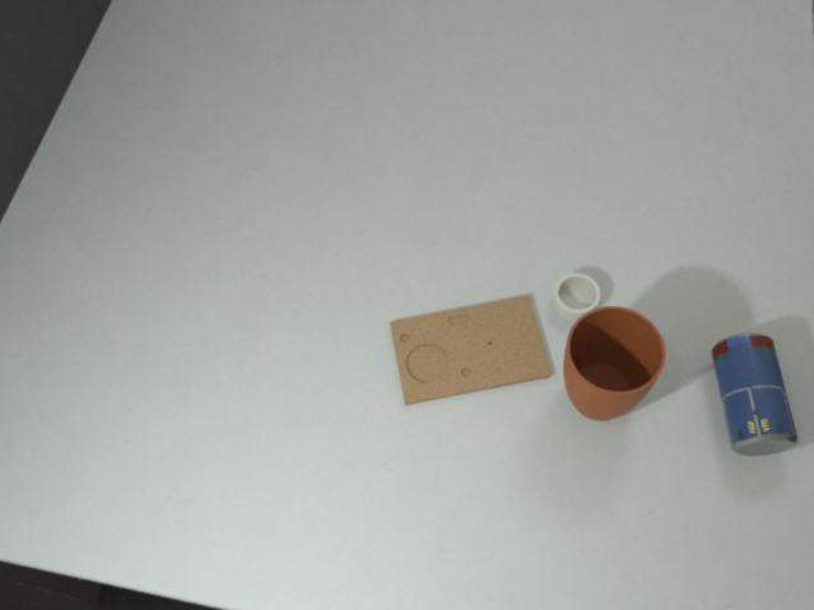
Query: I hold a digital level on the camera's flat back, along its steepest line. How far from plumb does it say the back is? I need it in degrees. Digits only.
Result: 62
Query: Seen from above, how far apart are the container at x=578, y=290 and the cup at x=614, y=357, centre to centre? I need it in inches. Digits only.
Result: 4.7
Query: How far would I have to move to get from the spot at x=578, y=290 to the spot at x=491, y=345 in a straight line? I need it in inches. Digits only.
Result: 5.3
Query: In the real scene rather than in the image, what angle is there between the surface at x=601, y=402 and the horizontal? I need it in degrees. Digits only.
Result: 88
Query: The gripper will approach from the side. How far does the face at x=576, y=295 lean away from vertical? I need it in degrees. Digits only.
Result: 89
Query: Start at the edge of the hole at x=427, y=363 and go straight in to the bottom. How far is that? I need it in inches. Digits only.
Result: 0.2
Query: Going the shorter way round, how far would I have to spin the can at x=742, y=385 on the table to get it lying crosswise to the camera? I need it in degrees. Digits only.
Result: 89
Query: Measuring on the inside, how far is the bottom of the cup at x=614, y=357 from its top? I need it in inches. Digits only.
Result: 4.6
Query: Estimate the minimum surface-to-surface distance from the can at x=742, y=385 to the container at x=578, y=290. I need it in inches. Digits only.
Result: 5.4
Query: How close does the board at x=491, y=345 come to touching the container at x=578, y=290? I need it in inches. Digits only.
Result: 1.1
